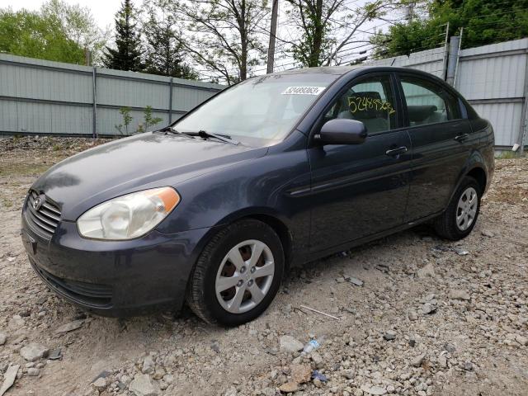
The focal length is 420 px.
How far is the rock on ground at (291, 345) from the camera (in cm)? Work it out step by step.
Edge pixels: (278, 341), (303, 346)
Real size ~ 14.7 cm
Apparent size = sqrt((303 - 278)**2 + (346 - 341)**2) = 25 px
Depth = focal length * real size / apparent size = 420 * 14.7 / 25 = 247.0 cm
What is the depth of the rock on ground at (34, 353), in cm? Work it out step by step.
Edge pixels: (22, 358), (46, 347)
Real size ~ 14.1 cm
Apparent size = sqrt((46 - 22)**2 + (358 - 347)**2) = 26 px
Depth = focal length * real size / apparent size = 420 * 14.1 / 26 = 227.8 cm
